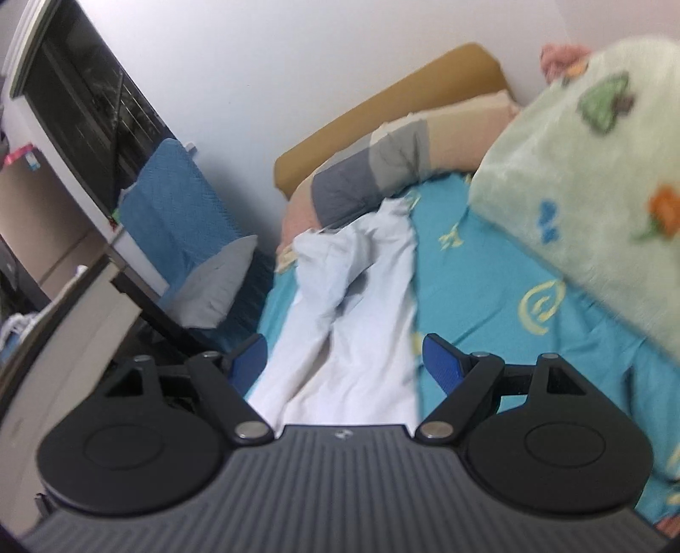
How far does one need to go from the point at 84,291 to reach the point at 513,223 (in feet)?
3.139

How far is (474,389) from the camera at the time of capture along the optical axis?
0.071 m

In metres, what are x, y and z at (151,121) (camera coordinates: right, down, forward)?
(-0.904, -0.675, 1.147)

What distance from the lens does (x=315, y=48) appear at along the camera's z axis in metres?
0.865

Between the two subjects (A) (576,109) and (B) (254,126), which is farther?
(B) (254,126)

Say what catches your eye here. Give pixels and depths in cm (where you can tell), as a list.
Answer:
- tan headboard (383,115)
- striped pillow (383,170): 65.8 cm
- green fleece blanket (595,162): 22.0 cm

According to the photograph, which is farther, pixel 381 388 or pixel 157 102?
pixel 157 102

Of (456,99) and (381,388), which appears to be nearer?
(381,388)

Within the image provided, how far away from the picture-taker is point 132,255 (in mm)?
1612

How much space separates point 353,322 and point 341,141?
0.680m

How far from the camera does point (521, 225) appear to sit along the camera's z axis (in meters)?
0.348

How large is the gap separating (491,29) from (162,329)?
136.5cm

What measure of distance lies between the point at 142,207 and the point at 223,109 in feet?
1.907

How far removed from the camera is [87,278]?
0.644 metres

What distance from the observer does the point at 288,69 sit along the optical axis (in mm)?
925

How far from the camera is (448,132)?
1.933 feet

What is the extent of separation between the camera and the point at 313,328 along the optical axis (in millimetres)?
480

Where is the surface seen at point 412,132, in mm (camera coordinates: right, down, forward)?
(140, -289, 628)
